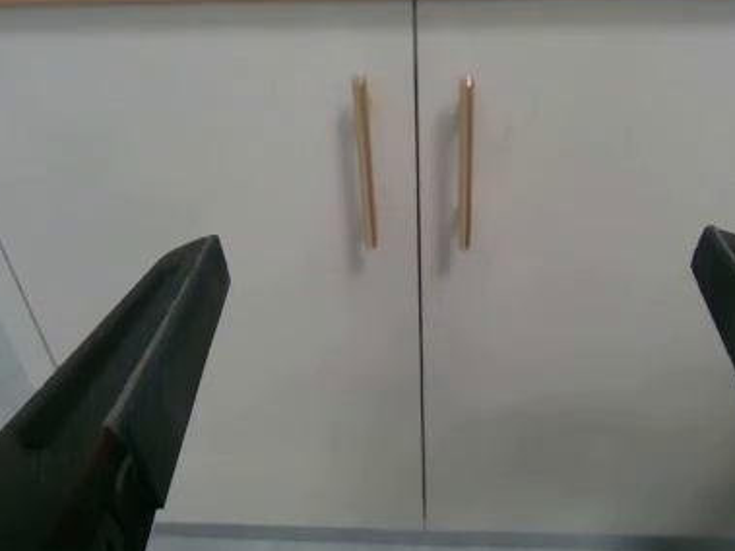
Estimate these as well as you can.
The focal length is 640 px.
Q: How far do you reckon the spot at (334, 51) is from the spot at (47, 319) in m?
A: roughly 0.397 meters
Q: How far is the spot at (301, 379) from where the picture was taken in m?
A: roughly 0.651 meters
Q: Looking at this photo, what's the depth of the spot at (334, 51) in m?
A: roughly 0.458 meters
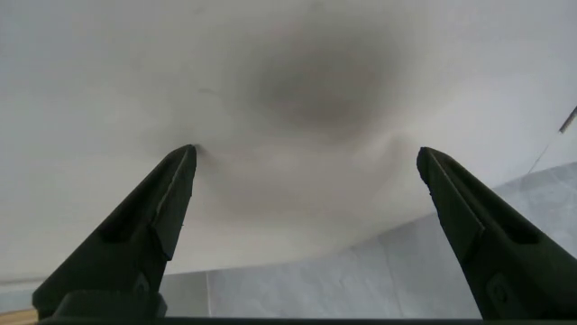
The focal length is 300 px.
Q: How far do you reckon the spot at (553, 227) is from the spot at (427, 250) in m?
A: roughly 0.204 meters
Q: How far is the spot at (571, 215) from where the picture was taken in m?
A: roughly 0.482 meters
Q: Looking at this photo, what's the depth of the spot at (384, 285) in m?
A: roughly 0.627 meters
